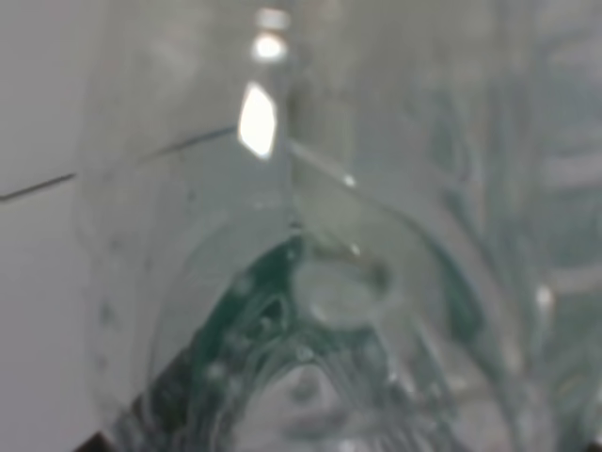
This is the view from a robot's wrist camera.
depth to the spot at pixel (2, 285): 26cm.
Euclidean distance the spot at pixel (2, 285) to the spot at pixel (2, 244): 2cm.
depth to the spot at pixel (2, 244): 26cm.
